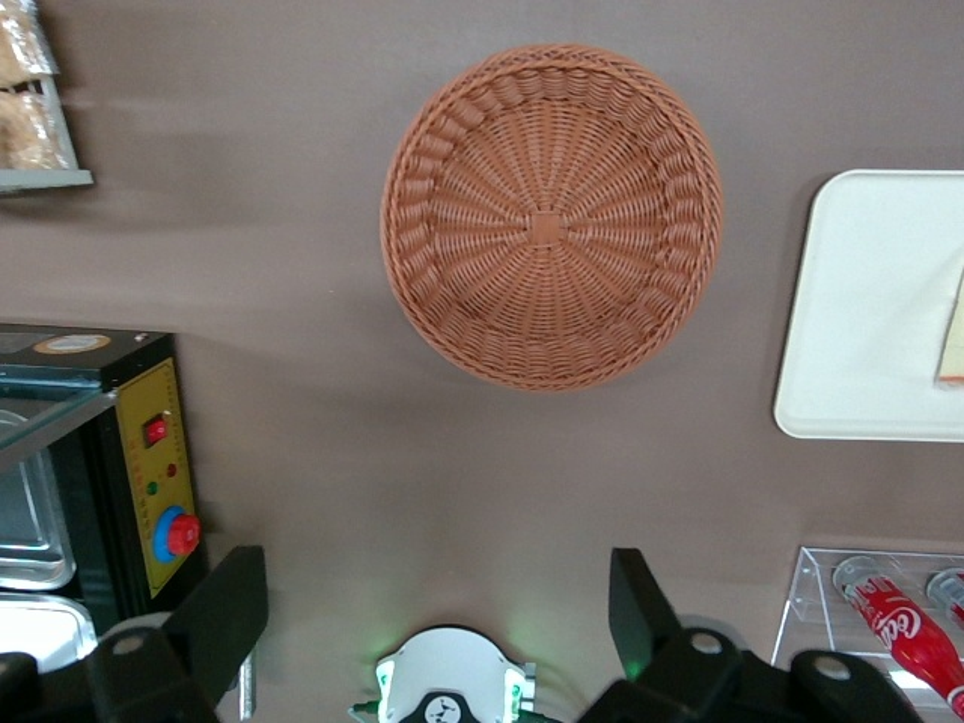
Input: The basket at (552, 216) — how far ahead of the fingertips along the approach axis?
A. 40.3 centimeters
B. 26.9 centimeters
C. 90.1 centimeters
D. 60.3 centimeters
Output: A.
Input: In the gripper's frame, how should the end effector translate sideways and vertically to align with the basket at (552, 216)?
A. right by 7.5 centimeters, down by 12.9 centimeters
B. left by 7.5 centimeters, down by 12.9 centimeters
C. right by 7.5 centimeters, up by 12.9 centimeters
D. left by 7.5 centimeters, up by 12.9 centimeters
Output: C.
